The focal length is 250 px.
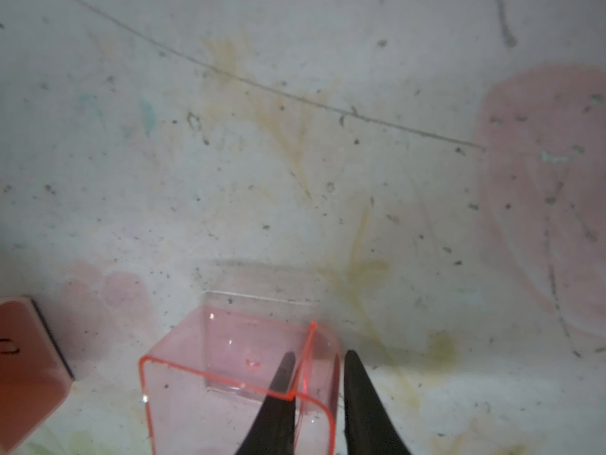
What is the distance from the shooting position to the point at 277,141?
8.0cm

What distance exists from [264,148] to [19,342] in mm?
143

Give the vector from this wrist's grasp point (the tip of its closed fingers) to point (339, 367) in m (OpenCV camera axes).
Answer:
(0.009, 0.003, 0.006)

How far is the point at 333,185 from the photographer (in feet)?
0.265

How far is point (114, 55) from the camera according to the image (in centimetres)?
8.1

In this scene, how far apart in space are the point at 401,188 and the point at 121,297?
0.120 meters

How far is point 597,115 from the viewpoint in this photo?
0.062 meters

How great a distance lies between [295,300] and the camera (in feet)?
0.319

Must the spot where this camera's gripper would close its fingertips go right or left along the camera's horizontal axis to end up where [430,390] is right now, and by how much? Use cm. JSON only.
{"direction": "right", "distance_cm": 4.5}

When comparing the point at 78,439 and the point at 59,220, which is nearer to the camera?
the point at 59,220

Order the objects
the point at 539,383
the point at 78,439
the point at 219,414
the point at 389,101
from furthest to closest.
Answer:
the point at 78,439 > the point at 219,414 > the point at 539,383 > the point at 389,101

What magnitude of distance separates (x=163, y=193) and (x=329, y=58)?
6.9 centimetres

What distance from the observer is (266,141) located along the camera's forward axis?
0.080 m

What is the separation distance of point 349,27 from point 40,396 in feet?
0.628

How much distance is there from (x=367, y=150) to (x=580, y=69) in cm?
5.6

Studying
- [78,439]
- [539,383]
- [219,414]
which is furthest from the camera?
[78,439]

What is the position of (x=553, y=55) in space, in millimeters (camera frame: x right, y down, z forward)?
(64, -41, 60)

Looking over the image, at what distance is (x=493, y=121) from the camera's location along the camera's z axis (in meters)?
0.067

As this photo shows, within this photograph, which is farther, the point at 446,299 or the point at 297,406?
the point at 297,406

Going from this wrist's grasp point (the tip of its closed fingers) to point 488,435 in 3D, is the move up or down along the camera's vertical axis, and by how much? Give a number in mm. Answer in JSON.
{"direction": "down", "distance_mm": 31}

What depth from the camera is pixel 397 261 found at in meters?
0.085

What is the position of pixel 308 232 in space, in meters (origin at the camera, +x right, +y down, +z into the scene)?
(0.002, 0.001, 0.087)

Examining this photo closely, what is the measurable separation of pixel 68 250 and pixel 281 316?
0.091 meters

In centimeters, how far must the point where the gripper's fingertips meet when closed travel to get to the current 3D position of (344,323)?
1.8

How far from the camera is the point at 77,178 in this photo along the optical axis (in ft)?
0.319

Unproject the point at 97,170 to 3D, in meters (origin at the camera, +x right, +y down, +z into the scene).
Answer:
(-0.073, -0.019, 0.095)

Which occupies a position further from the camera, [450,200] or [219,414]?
[219,414]
